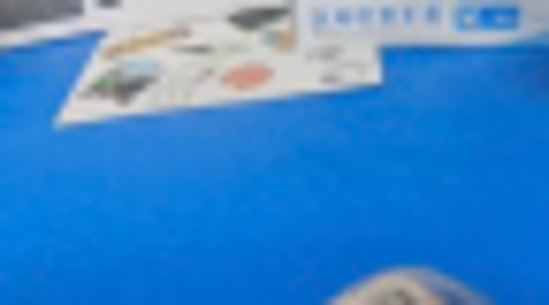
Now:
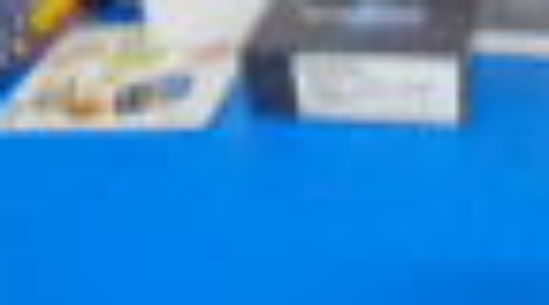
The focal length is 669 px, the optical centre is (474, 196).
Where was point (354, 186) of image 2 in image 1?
out of view
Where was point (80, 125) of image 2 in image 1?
out of view
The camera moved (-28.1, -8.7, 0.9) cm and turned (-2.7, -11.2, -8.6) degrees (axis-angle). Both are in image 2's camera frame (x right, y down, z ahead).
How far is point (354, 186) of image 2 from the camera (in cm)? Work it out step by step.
Match in image 1: out of view, so can't triangulate
Depth ≈ 38.3 cm
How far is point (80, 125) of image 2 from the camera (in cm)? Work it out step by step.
Match in image 1: out of view, so can't triangulate
Depth ≈ 43.0 cm
